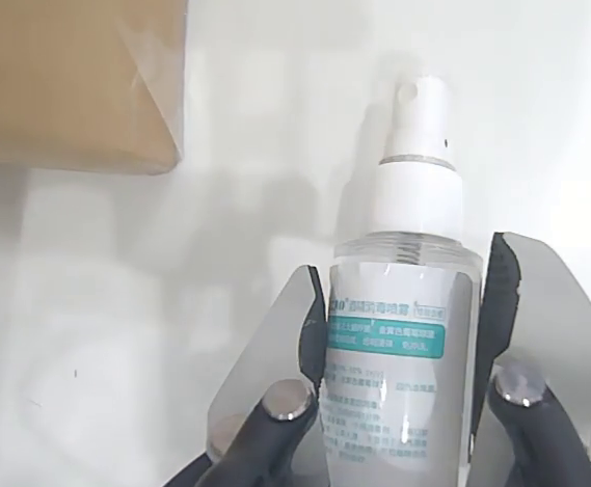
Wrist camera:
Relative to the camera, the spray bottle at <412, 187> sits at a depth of 118 millimetres.
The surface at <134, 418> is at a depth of 234 millimetres.
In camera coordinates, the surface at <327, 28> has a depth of 213 millimetres.
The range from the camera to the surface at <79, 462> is 242 millimetres.
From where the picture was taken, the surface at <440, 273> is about 108 millimetres away.
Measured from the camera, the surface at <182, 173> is 229 millimetres away.
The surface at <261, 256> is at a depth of 221 millimetres.
